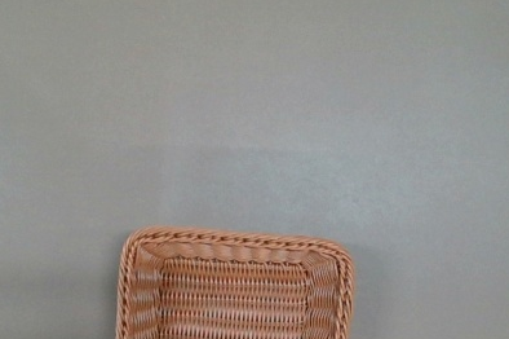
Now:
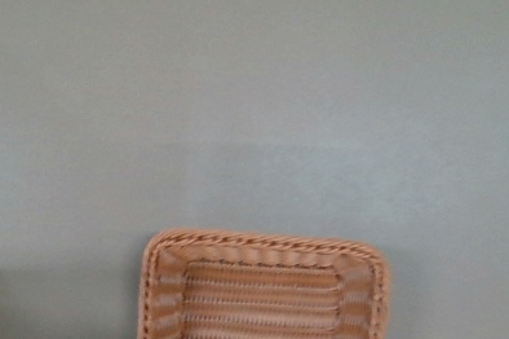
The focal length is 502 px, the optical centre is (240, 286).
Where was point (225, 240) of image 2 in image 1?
[199, 237]
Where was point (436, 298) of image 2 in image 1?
[398, 292]
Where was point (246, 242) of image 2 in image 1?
[219, 239]
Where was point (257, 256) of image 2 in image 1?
[230, 253]
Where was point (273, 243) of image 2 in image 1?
[244, 240]
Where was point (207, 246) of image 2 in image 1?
[182, 243]
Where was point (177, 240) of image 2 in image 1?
[154, 237]
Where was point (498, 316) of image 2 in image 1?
[456, 309]
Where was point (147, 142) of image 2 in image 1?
[125, 145]
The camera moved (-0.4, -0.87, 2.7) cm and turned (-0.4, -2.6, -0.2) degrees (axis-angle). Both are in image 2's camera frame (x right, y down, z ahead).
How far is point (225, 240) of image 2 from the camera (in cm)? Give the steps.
Match in image 1: (199, 237)
Lens distortion: small
Without the rotation = (199, 237) rotated by (0.4, 2.6, 0.2) degrees = (222, 233)
Shift in y = 233 - 240 = -7 px, too small to triangulate
Depth ≈ 49.6 cm
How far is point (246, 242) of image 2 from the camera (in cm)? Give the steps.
Match in image 1: (219, 239)
Lens distortion: small
Without the rotation = (219, 239) rotated by (0.4, 2.6, 0.2) degrees = (242, 235)
Shift in y = 235 - 242 = -7 px, too small to triangulate
Depth ≈ 49.5 cm
